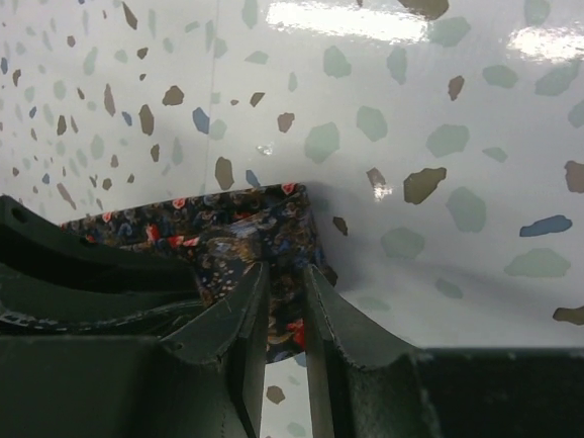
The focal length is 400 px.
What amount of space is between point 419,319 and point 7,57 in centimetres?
38.7

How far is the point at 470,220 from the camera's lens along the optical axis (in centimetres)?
15.6

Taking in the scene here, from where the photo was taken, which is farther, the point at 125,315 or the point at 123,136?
the point at 123,136

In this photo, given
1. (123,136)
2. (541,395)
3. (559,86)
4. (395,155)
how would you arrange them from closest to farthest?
(541,395)
(559,86)
(395,155)
(123,136)

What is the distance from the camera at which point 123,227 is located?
0.941ft

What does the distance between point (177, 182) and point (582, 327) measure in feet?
0.710

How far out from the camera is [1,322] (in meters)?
0.132

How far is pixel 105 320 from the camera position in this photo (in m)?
0.163

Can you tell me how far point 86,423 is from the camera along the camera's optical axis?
30 millimetres

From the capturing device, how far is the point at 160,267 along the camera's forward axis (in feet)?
0.671

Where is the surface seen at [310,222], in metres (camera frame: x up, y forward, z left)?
(-0.001, 0.183, -0.009)

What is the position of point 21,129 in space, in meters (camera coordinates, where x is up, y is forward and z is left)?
(0.080, 0.354, 0.245)

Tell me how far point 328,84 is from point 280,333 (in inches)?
4.37

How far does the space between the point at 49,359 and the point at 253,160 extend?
18.3 centimetres

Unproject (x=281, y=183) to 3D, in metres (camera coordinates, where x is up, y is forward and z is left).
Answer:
(0.018, 0.204, 0.005)

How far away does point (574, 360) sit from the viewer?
33 millimetres

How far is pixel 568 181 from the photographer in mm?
135

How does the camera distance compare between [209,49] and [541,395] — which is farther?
[209,49]

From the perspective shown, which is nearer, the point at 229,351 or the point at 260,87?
the point at 229,351

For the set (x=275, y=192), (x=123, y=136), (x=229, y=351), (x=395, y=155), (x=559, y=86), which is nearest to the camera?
(x=229, y=351)

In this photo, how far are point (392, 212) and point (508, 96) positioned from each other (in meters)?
0.062

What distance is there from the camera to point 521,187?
0.469 feet

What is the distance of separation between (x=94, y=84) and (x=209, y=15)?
119mm
